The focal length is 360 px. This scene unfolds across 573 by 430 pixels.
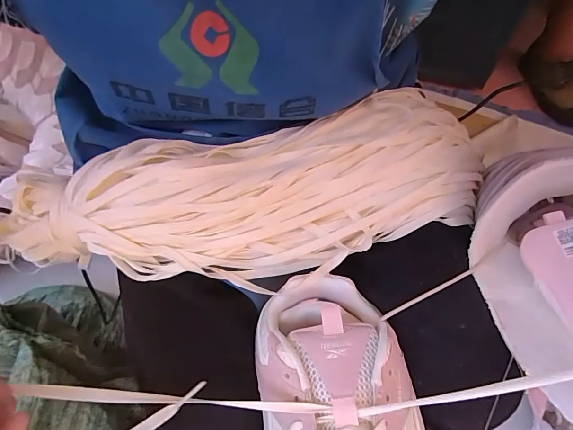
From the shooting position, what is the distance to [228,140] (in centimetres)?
31.3

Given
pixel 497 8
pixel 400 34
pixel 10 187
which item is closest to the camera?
pixel 400 34

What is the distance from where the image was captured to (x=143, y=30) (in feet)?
0.72

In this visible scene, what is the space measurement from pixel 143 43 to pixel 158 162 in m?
0.08

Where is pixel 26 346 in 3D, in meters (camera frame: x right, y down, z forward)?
(-0.297, 0.151, 0.432)

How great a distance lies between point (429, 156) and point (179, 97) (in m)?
0.22

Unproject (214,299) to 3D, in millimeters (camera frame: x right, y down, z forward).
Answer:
(-62, 73, 313)

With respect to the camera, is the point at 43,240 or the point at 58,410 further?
the point at 58,410

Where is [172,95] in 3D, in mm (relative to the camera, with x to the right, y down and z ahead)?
(-82, -87, 268)

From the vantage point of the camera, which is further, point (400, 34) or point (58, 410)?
point (58, 410)

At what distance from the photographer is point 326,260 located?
324 millimetres

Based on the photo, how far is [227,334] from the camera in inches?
12.10

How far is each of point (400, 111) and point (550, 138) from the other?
575 mm

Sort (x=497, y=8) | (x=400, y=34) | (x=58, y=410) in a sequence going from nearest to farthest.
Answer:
1. (x=400, y=34)
2. (x=58, y=410)
3. (x=497, y=8)

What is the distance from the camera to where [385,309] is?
0.30m

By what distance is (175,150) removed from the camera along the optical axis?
28.9cm

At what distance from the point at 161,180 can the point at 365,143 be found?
6.79 inches

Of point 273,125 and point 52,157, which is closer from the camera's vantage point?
point 273,125

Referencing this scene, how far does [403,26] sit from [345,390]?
0.28 m

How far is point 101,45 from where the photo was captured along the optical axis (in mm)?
235

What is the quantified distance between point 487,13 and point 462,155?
67.3 cm

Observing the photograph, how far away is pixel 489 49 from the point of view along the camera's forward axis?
2.592ft

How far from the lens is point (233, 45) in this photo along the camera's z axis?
23.3cm
